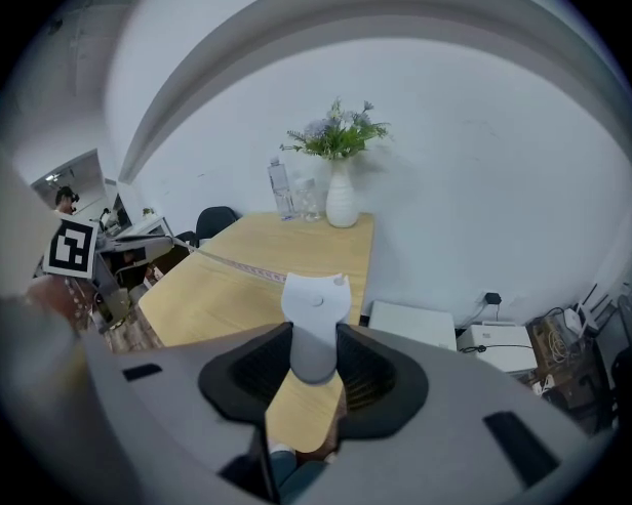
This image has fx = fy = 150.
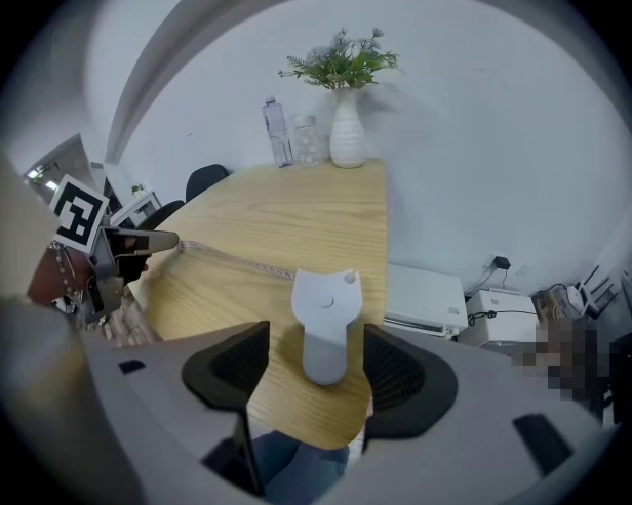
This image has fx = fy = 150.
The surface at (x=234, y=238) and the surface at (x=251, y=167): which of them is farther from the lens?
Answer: surface at (x=251, y=167)
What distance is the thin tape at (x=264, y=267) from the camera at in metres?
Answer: 0.170
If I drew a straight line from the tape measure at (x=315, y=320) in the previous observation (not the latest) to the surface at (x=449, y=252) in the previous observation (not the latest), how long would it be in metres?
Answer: 0.628
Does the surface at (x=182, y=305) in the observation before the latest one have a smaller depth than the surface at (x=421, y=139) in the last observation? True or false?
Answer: true
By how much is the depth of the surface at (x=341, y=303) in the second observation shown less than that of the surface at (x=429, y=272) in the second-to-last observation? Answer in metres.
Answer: 0.451
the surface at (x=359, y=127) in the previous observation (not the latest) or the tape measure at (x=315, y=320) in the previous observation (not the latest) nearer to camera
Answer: tape measure at (x=315, y=320) in the previous observation (not the latest)
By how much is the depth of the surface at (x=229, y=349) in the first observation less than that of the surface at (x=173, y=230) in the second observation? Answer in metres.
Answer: 0.226
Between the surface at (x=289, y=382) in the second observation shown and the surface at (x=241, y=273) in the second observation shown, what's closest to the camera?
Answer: surface at (x=289, y=382) in the second observation shown
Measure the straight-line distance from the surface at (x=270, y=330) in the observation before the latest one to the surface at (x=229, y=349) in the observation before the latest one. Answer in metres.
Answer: 0.032
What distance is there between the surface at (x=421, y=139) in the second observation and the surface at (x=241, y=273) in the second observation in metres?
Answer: 0.560
